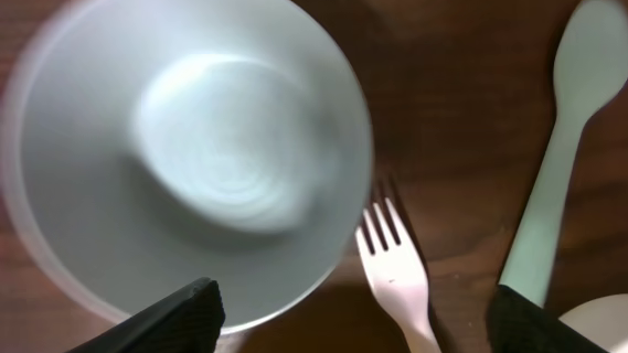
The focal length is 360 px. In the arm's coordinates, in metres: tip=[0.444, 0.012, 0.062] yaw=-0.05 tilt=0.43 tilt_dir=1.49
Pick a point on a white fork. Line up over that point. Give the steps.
White fork: pixel (395, 275)
Spot straight below the gripper: (347, 255)
Offset right in the picture ~ 0.021 m
Offset up in the picture ~ -0.009 m
Picture right, in the arm's axes = (cos(yaw), sin(yaw)) = (cos(-0.05), sin(-0.05)) = (0.999, -0.050)
Picture up, in the arm's axes = (-sin(yaw), cos(yaw)) = (0.050, 0.999)
Move = offset right * picture right + offset up * picture up = 0.021 * (0.999, -0.050) + (-0.009) * (0.050, 0.999) = (0.021, -0.010) m
Target = tip + move = (0.444, 0.012) + (0.021, -0.010) = (0.465, 0.002) m
Distance to move = sqrt(0.021**2 + (-0.010)**2) = 0.023 m
Lined up already (within 0.02 m)? 0.023 >= 0.02, so no
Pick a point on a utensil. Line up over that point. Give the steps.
Utensil: pixel (594, 59)
Spot straight below the gripper: (347, 255)
Offset right in the picture ~ 0.112 m
Offset up in the picture ~ 0.091 m
Picture right, in the arm's axes = (cos(yaw), sin(yaw)) = (cos(-0.05), sin(-0.05)) = (0.999, -0.050)
Picture up, in the arm's axes = (-sin(yaw), cos(yaw)) = (0.050, 0.999)
Move = offset right * picture right + offset up * picture up = 0.112 * (0.999, -0.050) + 0.091 * (0.050, 0.999) = (0.116, 0.085) m
Target = tip + move = (0.444, 0.012) + (0.116, 0.085) = (0.560, 0.097) m
Distance to move = sqrt(0.116**2 + 0.085**2) = 0.144 m
Lined up already (within 0.02 m)? 0.144 >= 0.02, so no
